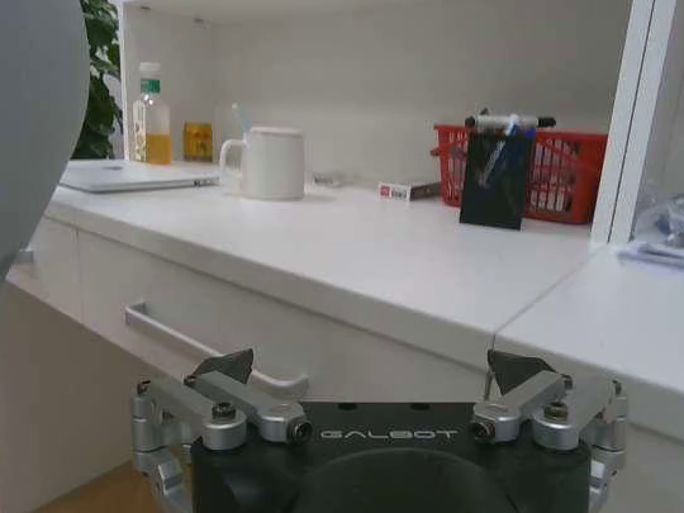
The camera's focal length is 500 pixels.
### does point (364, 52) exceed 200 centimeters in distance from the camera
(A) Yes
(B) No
(B) No

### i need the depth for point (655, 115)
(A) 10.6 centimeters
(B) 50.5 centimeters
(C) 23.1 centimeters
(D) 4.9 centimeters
(B) 50.5 centimeters

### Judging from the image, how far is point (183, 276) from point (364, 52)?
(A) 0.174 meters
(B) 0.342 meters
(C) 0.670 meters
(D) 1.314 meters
(C) 0.670 meters

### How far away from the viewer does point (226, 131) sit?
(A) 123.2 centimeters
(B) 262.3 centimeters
(A) 123.2 centimeters

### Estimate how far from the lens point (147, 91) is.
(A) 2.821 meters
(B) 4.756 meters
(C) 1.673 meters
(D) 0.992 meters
(D) 0.992 meters

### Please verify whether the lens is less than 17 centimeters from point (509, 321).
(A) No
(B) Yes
(A) No

